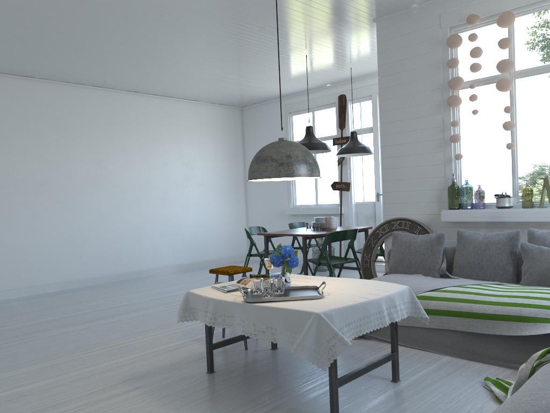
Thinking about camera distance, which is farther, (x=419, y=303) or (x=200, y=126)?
(x=200, y=126)

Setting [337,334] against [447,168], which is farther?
[447,168]

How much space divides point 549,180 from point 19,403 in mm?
5135

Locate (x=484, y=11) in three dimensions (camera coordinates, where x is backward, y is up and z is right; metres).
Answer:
(-5.18, 2.22, 2.28)

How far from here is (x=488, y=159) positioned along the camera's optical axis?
5.31 m

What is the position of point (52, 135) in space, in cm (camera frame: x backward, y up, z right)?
(-831, 139, -389)

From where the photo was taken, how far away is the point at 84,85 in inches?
342

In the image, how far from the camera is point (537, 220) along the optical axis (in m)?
4.78

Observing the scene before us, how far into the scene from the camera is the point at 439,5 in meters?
5.54

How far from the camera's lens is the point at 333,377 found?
3063 mm

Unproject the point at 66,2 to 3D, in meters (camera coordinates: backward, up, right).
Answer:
(-5.20, 2.31, -2.28)

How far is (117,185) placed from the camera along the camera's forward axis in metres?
9.18

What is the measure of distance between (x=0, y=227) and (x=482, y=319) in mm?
7265

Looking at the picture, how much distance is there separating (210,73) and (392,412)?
6.70m

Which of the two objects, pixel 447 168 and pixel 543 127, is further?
pixel 447 168

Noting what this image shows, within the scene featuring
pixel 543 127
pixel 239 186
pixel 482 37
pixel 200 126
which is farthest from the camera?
pixel 239 186

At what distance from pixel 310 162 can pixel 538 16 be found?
3190 millimetres

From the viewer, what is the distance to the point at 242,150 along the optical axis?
11.5 meters

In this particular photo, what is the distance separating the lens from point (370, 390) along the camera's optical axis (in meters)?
3.50

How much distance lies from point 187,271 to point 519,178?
270 inches

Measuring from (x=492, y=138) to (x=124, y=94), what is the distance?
6.85 meters

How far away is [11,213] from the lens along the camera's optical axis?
7.83 meters

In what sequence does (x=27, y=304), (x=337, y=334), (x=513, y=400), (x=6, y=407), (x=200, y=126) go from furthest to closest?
(x=200, y=126) → (x=27, y=304) → (x=6, y=407) → (x=337, y=334) → (x=513, y=400)
